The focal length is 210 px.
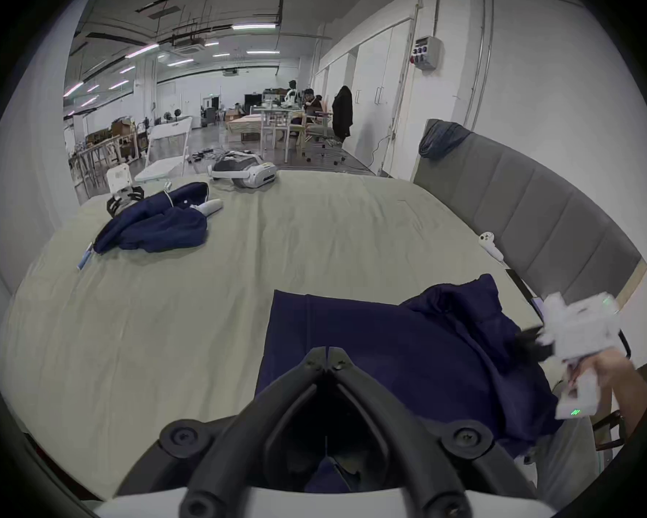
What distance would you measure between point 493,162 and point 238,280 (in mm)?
922

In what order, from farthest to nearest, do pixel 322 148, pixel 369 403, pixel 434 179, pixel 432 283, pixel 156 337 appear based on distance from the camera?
pixel 322 148, pixel 434 179, pixel 432 283, pixel 156 337, pixel 369 403

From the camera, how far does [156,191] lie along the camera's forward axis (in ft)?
2.194

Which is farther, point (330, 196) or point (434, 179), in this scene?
point (434, 179)

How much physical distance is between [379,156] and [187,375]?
2.976 meters

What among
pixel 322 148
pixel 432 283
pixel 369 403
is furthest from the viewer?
pixel 322 148

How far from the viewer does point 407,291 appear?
0.403 metres

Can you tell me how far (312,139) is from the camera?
3.254 m

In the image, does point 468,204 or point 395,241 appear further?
point 468,204

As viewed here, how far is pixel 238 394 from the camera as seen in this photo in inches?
8.68

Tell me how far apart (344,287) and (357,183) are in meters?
0.629

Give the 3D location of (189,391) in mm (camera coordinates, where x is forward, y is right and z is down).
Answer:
(205, -182, 177)

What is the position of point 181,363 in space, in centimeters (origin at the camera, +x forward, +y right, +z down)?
(23.2, -20.8, 15.1)

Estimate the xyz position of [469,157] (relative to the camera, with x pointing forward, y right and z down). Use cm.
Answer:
(66.6, 61.0, -43.5)

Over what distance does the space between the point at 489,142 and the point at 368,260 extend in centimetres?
72.7

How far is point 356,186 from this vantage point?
0.846 m

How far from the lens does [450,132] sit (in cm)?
70.6

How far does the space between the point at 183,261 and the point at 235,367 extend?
270 mm

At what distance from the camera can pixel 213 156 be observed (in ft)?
9.267

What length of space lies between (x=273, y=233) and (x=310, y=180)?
43.1cm

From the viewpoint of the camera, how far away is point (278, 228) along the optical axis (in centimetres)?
51.7

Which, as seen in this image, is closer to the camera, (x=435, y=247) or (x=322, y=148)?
(x=435, y=247)

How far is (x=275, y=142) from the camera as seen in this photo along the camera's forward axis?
141.80 inches
